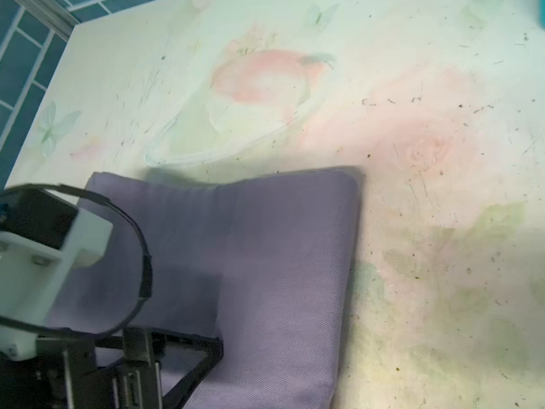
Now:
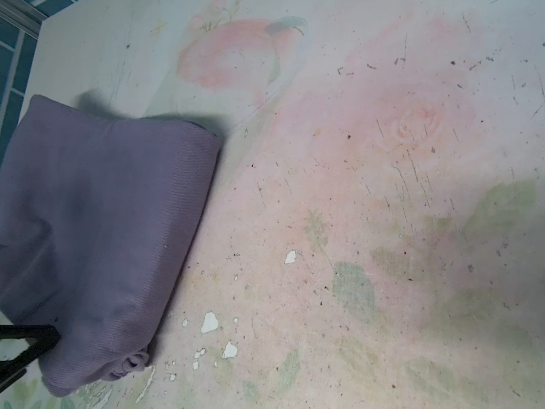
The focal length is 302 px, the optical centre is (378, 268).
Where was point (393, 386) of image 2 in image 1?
[397, 369]
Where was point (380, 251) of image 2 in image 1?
[391, 253]
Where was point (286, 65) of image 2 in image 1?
[316, 91]
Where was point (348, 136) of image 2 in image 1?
[368, 155]
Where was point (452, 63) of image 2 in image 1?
[460, 106]
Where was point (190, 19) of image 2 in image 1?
[227, 43]
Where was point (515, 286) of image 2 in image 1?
[506, 287]
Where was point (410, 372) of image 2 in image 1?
[413, 357]
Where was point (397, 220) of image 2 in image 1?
[407, 227]
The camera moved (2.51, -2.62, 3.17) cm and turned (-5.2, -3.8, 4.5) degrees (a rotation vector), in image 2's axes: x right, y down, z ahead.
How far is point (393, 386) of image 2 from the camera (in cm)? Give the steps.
Same point in image 1: (397, 369)
Lens distortion: small, but non-square pixels can throw off triangulation
Depth by eye: about 20.8 cm
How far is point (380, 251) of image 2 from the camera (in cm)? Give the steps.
Same point in image 1: (391, 253)
Lens distortion: small
Corrected for the turn = (391, 253) rotated by (5.2, 3.8, -4.5) degrees = (409, 223)
Shift in x = 409 - 380 = 29 px
Pixels from centre = 409 - 378 = 31 px
Depth = (focal length * move right - pixels from centre * move ahead) / shift = (302 * 2.51 - 31 * 3.17) / 29 = (758.02 - 98.27) / 29 = 659.75 / 29 = 22.8 cm
